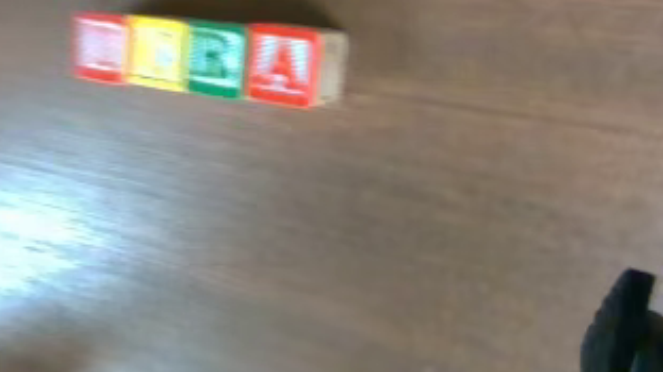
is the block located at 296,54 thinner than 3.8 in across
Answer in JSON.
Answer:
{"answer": true}
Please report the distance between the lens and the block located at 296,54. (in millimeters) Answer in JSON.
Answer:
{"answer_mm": 270}
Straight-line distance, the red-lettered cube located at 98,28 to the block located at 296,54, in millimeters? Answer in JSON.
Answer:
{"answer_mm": 99}
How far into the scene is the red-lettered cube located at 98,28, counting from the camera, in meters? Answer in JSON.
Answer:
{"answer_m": 0.315}
